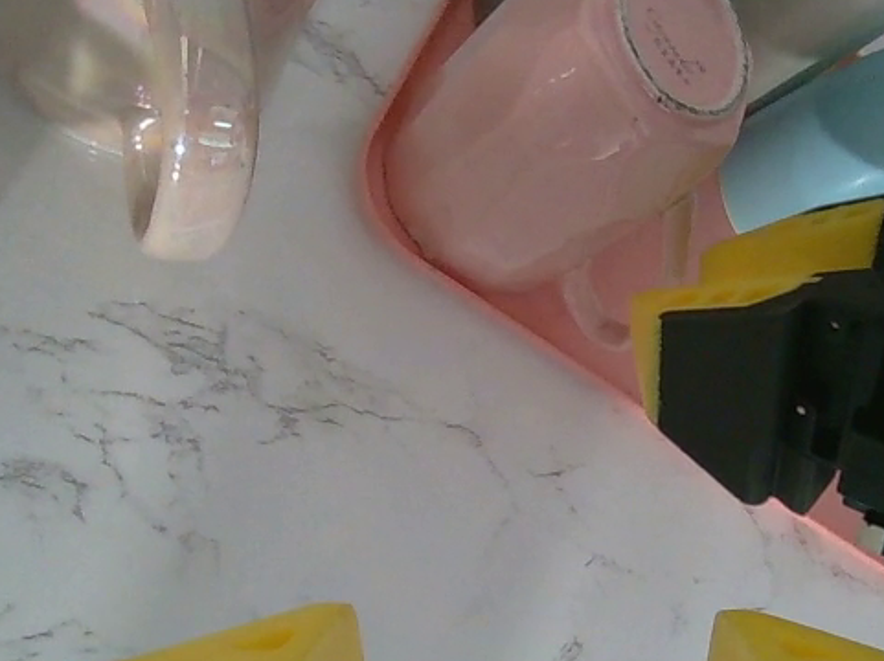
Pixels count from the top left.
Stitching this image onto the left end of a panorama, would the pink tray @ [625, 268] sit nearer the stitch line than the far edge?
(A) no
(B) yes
(B) yes
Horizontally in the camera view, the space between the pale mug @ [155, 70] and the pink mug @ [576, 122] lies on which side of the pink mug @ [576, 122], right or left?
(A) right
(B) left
(B) left
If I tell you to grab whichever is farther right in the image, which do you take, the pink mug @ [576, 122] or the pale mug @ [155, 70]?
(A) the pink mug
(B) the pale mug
(A) the pink mug
